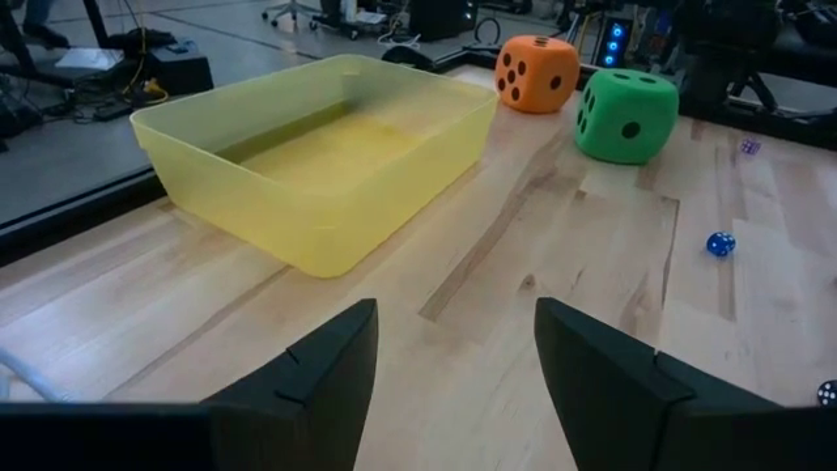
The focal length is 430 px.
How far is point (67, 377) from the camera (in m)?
0.204
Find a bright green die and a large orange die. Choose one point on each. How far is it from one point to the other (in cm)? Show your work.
Bright green die: at (629, 102), depth ≈ 40.9 cm
Large orange die: at (539, 66), depth ≈ 51.5 cm
Difference across the image ≈ 9.8 cm
Depth difference = 51.5 - 40.9 = 10.6 cm
Distance = √(difference across the image² + depth difference²) = √(9.8² + 10.6²) = 14.4 cm
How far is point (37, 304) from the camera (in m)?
0.237
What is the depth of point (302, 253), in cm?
26.4
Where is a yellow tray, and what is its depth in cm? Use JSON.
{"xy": [306, 155], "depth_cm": 40.6}
